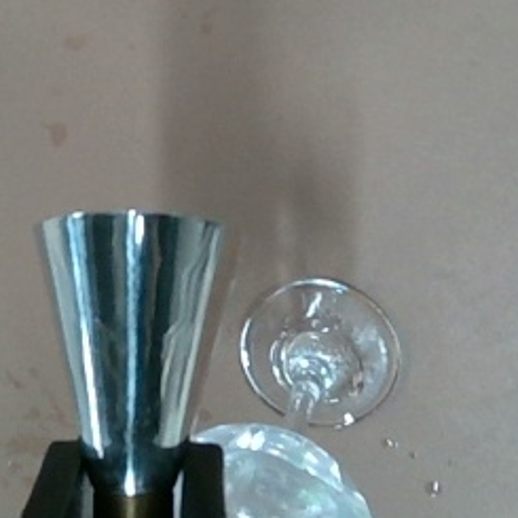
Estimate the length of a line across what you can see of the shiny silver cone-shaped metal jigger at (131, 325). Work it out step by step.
Physical size ≈ 5.0 cm
Edge pixels: (131, 212), (131, 495)
Apparent size = 495 - 212 = 283 px
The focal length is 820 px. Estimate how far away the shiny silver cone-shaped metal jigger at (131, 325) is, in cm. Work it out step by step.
Depth = focal length × physical size / apparent size = 820 × 5.0 / 283 = 14.5 cm
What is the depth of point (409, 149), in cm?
32.0
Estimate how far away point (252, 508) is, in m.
0.227
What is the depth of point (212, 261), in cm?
14.8
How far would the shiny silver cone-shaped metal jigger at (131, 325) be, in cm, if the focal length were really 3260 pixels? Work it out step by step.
Depth = focal length × physical size / apparent size = 3260 × 5.0 / 283 = 57.6 cm
